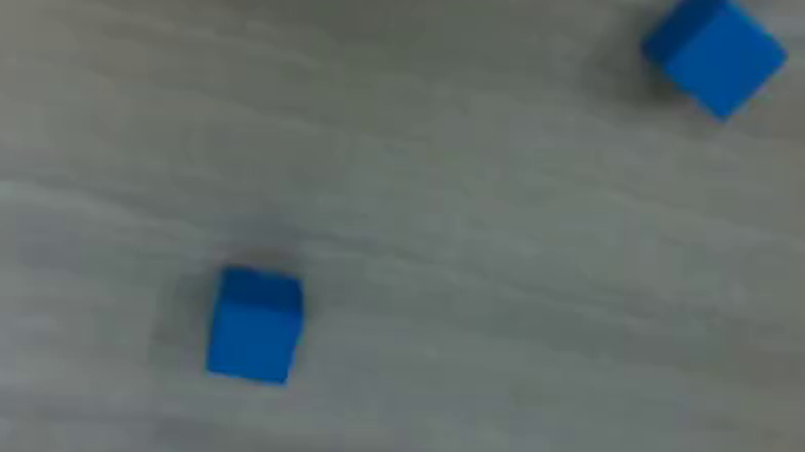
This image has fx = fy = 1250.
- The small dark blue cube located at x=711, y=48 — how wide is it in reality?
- I'd put it at 0.032 metres.
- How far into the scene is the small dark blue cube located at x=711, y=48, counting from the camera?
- Around 0.348 metres.
